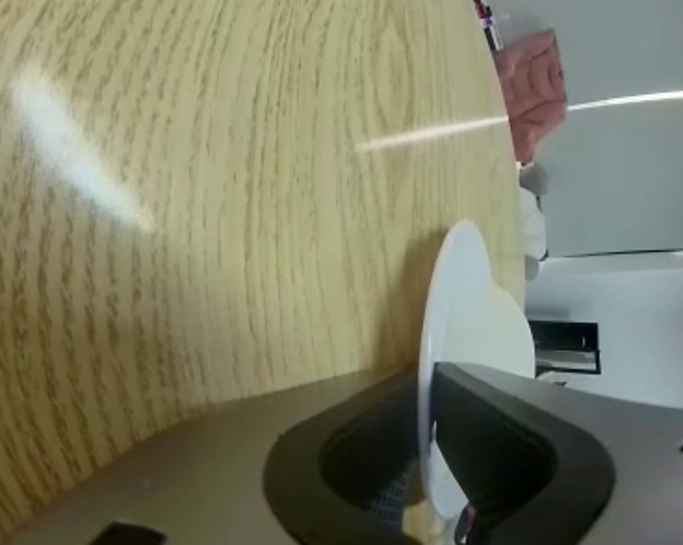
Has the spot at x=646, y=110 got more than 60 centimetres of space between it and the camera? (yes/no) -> Yes.
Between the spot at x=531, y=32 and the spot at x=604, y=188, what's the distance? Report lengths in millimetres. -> Approx. 1434 millimetres.
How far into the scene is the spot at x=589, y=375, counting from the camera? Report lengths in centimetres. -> Approx. 222.8 centimetres.
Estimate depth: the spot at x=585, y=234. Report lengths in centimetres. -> Approx. 200.5 centimetres.
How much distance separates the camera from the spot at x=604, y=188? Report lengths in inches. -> Approx. 61.8 inches.
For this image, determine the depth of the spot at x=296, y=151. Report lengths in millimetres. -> Approx. 79 millimetres.
